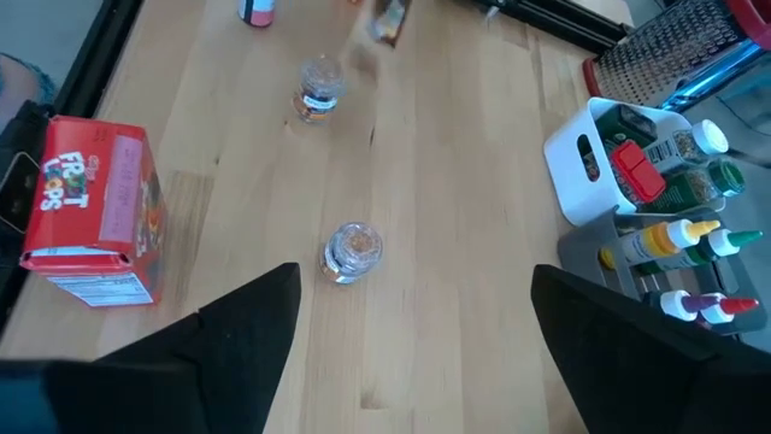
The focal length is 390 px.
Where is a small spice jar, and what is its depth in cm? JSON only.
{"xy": [352, 253], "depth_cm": 29.2}
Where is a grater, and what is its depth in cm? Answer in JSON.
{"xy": [702, 42], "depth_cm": 48.1}
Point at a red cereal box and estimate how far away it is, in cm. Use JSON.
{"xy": [94, 233], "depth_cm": 17.1}
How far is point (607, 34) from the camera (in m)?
0.657
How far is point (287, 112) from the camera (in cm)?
38.1
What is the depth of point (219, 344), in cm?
6.5
